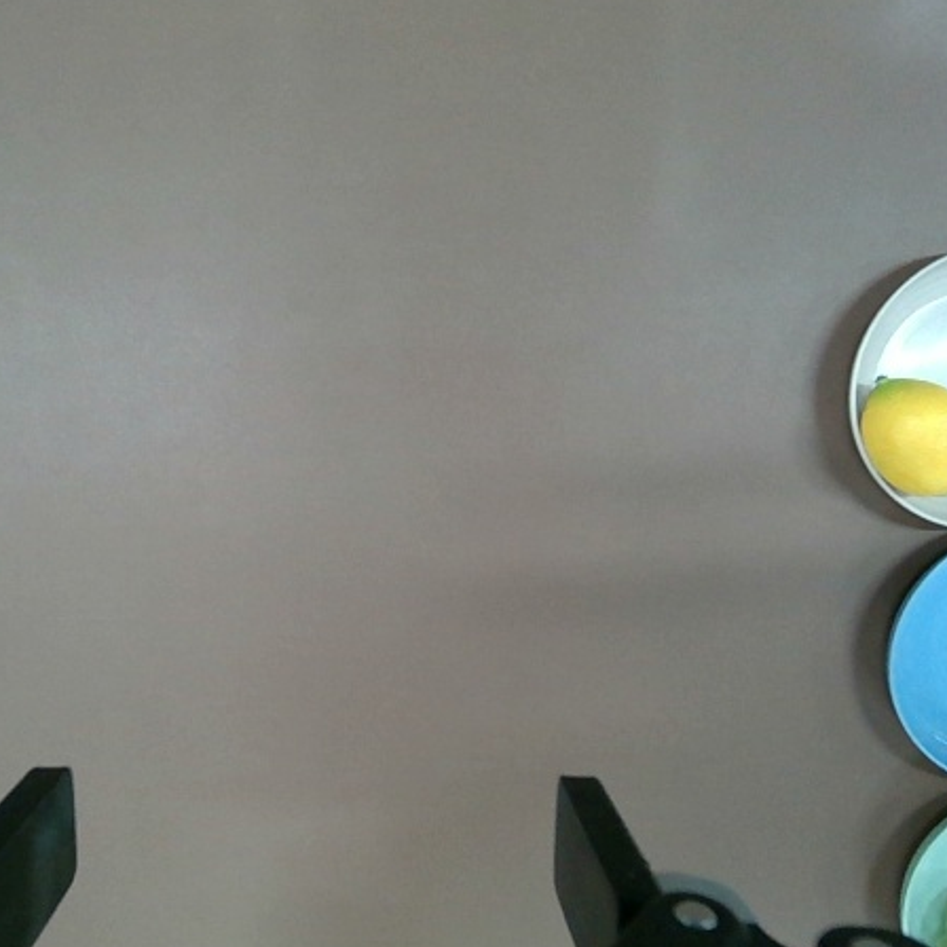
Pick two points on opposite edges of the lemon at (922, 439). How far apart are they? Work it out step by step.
Real span ≈ 7.4 cm
Opposite edges: (922, 381), (922, 493)
Span in the image = 493 − 381 = 112 px
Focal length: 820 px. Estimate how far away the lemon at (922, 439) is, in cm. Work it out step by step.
Depth = focal length × real span / span in the image = 820 × 7.4 / 112 = 54.2 cm
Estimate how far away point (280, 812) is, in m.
0.627
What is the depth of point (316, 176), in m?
0.571
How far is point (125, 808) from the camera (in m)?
0.628
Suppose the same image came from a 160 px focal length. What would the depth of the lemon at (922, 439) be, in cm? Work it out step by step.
Depth = focal length × real span / span in the image = 160 × 7.4 / 112 = 10.6 cm
